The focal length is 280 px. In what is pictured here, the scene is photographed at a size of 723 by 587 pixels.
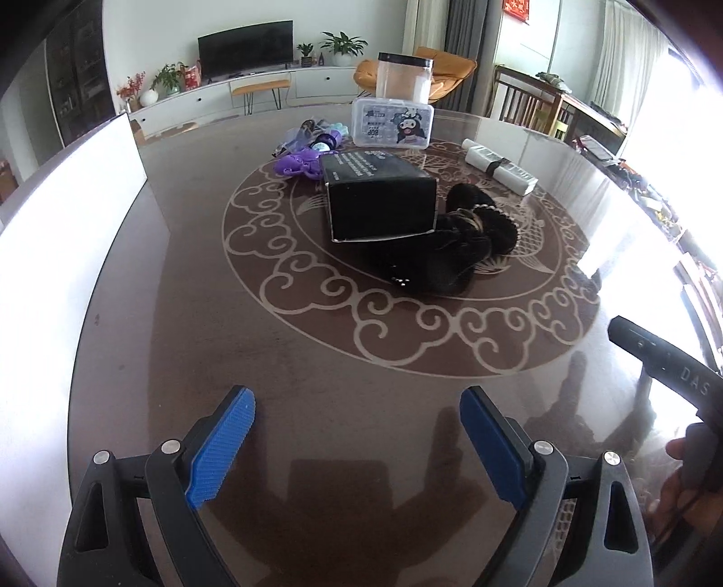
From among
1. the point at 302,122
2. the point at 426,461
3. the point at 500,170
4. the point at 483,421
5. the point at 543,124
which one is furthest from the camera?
the point at 543,124

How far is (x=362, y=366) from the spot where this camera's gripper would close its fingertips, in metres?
0.010

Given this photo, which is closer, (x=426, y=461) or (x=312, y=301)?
(x=426, y=461)

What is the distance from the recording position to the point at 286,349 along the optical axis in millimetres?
137

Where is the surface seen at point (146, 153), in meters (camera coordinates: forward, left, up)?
(0.321, 0.360, 0.278)

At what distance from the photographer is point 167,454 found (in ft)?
0.199

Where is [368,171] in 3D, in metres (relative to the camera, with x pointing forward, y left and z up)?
(0.134, -0.007, 0.076)

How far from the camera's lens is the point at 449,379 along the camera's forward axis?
131 mm

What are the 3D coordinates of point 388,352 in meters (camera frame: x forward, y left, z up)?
(0.139, -0.017, -0.019)

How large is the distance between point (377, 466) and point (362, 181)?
13.0cm

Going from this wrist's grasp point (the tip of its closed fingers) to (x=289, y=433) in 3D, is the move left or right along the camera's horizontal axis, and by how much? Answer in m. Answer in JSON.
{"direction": "left", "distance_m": 0.028}

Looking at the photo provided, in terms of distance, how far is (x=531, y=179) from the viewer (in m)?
0.247

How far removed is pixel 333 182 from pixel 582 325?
0.193 meters

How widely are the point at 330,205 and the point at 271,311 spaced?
6.5cm

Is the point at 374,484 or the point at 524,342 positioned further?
the point at 524,342

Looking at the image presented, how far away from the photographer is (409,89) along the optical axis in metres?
0.312

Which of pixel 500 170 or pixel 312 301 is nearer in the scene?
pixel 312 301

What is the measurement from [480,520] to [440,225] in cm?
15.7

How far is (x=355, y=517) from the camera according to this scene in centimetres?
9.3

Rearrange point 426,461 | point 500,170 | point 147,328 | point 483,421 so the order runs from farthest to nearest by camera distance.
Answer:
point 500,170
point 147,328
point 426,461
point 483,421

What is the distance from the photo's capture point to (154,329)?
13.8cm

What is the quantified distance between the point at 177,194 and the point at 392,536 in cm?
32.1

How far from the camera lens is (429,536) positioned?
0.288 ft

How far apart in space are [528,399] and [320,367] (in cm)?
11.3

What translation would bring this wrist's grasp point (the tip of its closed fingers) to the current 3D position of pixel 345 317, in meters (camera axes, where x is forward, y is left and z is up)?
(0.019, 0.004, 0.033)

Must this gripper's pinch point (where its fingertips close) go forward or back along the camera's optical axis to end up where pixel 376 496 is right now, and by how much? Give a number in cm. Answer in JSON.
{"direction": "back", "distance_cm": 3.1}

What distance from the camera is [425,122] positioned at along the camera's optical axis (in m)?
0.259
